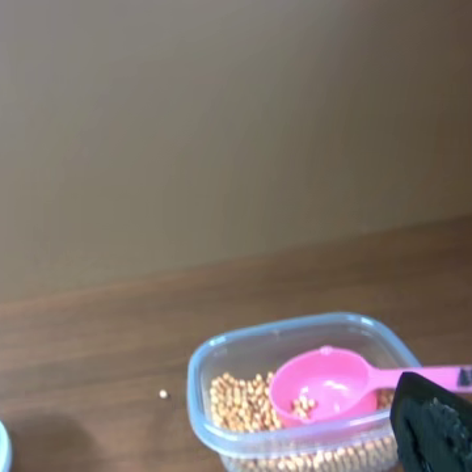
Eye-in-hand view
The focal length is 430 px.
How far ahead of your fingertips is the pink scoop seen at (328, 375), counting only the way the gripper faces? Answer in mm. Approx. 183 mm.
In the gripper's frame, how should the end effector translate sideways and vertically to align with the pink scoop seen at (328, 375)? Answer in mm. Move 107 mm right and 164 mm down.
